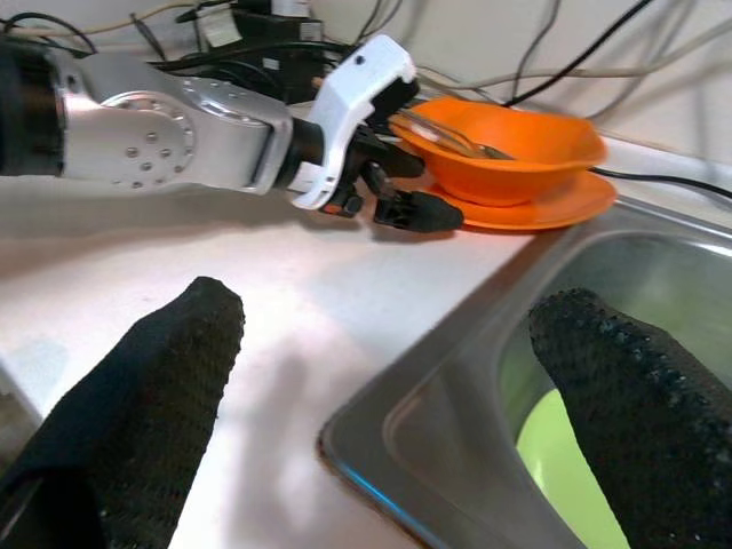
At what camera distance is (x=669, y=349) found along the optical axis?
0.235 ft

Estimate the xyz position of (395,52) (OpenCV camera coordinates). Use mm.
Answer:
(17, -128, 267)

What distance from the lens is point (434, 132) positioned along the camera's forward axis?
1.285 feet

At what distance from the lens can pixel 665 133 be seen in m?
0.476

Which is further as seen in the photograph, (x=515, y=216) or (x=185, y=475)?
(x=515, y=216)

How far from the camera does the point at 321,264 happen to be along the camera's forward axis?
0.323 metres

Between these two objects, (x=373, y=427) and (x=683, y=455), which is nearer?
(x=683, y=455)

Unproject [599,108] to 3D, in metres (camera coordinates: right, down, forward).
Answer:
(0.258, -0.179, 0.501)

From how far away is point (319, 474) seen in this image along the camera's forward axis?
0.196m

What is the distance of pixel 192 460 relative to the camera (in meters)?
0.078

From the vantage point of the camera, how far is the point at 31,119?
196mm

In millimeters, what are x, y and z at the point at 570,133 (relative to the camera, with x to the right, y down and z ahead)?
(194, -131, 432)

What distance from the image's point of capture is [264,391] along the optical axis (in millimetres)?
230

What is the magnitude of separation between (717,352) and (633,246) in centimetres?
12.5

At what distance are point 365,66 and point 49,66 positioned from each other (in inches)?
6.30

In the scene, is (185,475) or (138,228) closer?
(185,475)

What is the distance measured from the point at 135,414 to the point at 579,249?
37.7cm

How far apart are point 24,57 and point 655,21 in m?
0.511

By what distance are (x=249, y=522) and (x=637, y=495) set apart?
0.504 feet

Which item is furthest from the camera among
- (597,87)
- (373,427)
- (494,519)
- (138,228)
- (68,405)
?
(597,87)

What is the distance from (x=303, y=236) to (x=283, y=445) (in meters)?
0.180

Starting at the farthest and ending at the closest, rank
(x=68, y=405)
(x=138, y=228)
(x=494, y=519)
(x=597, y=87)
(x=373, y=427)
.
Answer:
(x=597, y=87), (x=138, y=228), (x=373, y=427), (x=494, y=519), (x=68, y=405)

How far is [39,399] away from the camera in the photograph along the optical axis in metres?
0.219
